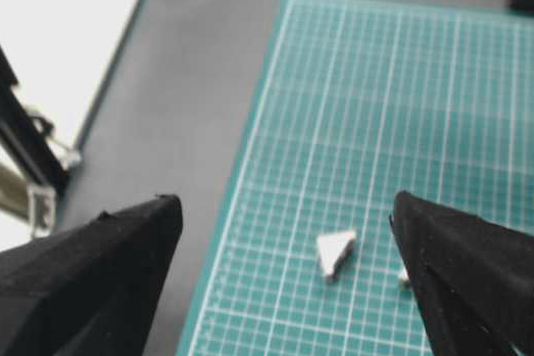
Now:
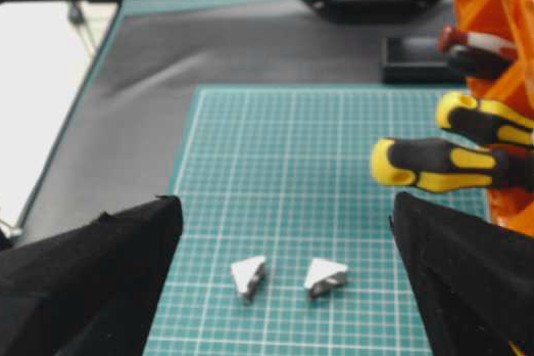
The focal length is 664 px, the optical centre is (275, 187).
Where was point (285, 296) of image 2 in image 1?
[374, 279]
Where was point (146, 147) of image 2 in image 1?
[222, 67]
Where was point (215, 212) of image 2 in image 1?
[299, 161]
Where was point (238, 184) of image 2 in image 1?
[327, 130]
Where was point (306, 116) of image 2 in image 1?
[414, 47]
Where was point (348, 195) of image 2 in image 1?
[456, 160]
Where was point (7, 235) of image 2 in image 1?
[61, 160]
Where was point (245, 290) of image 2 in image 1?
[331, 270]
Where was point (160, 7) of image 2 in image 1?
out of view
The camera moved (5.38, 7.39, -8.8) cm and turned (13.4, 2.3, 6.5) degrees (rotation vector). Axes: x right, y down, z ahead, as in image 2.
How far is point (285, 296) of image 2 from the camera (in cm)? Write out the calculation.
In image 1: (374, 279)
Lens distortion: small
With the camera's turn undone = (374, 279) rotated by (-13.4, -2.3, -6.5) degrees = (371, 433)
Disparity in y = 433 - 296 = 137 px
Pixels from centre = 433 - 187 = 246 px
Depth = (focal length * move down - pixels from centre * move ahead) / disparity = (664 * 7.39 - 246 * (-8.8)) / 137 = (4906.96 - (-2164.8)) / 137 = 7071.76 / 137 = 51.6 cm
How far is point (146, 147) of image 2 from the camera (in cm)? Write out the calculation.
In image 1: (222, 67)
Lens distortion: small
With the camera's turn undone = (222, 67) rotated by (-13.4, -2.3, -6.5) degrees = (192, 231)
Disparity in y = 231 - 147 = 84 px
Pixels from centre = 231 - 187 = 44 px
Depth = (focal length * move down - pixels from centre * move ahead) / disparity = (664 * 7.39 - 44 * (-8.8)) / 84 = (4906.96 - (-387.2)) / 84 = 5294.16 / 84 = 63.0 cm
